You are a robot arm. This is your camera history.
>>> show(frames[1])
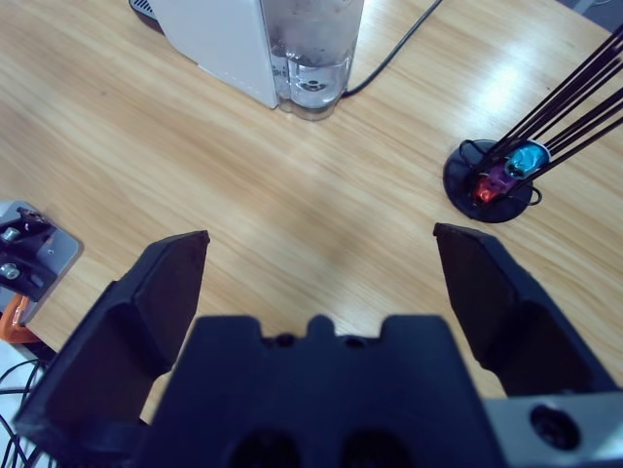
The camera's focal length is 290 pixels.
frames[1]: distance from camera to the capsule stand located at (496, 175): 29.6cm
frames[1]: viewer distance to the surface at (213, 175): 36.0cm
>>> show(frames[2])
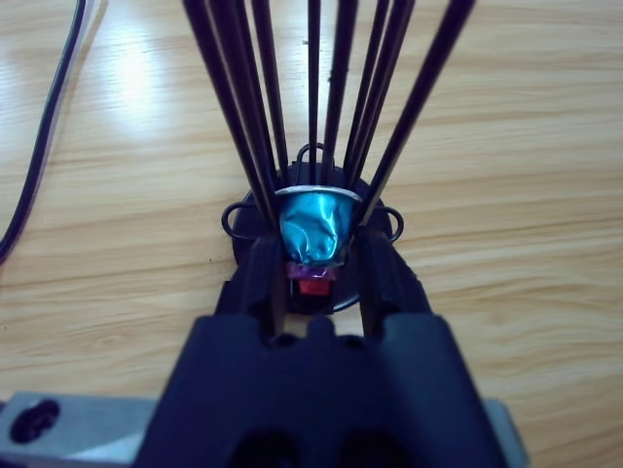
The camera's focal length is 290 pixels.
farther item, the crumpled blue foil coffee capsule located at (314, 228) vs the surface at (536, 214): the surface at (536, 214)
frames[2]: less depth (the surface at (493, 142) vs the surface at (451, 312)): the surface at (451, 312)
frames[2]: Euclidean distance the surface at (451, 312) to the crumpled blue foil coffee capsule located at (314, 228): 14.0cm
